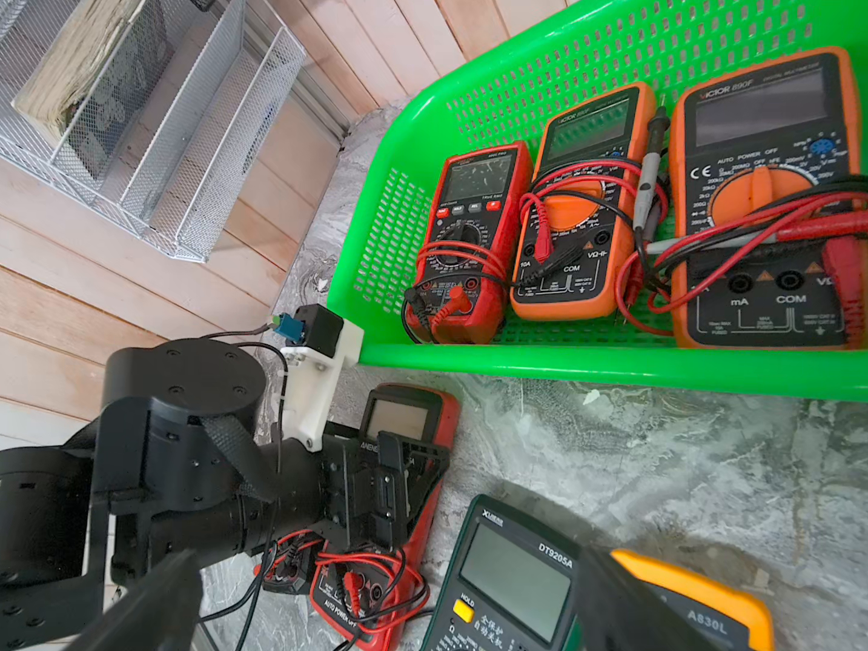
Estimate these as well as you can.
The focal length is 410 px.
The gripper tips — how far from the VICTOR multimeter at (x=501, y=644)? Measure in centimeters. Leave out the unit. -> 19.5
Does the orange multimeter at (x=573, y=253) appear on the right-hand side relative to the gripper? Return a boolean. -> true
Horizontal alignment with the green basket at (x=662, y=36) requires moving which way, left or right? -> right
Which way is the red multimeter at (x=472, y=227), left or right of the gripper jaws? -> right
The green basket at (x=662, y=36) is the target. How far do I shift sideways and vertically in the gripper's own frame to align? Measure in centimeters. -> right 18.9 and up 14.2
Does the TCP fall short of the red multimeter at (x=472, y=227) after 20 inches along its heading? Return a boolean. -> false
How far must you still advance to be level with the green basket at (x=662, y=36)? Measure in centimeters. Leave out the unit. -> 28.5
